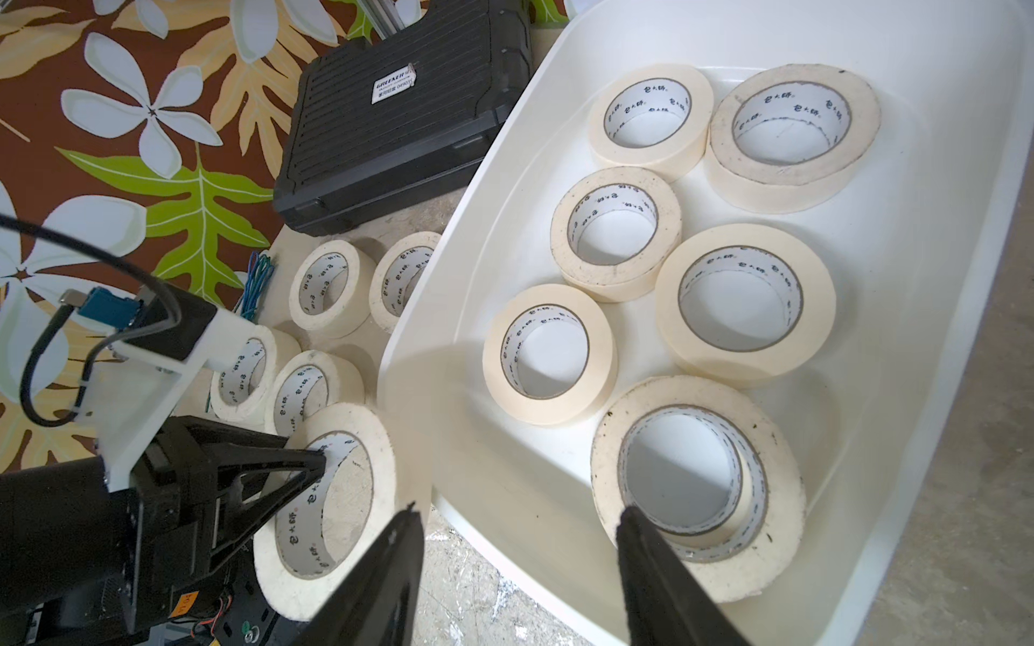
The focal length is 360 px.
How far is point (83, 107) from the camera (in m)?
0.418
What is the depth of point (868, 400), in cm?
22.1
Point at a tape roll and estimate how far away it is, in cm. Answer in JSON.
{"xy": [795, 124], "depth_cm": 33.1}
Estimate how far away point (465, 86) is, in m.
0.406
